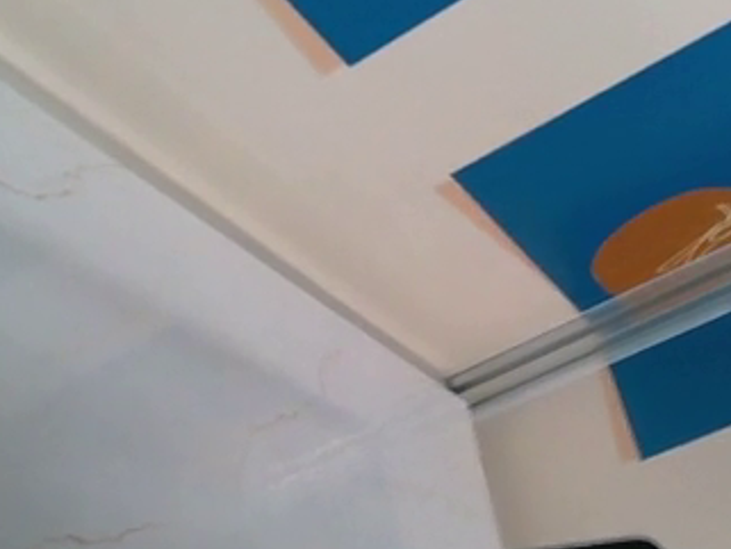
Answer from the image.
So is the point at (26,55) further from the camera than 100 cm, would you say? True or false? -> false
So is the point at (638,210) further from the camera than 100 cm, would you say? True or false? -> false
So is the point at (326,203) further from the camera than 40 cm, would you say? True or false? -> true
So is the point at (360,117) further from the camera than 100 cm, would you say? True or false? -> false
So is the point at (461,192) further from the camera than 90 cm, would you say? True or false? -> false
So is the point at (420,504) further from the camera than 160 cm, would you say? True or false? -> false
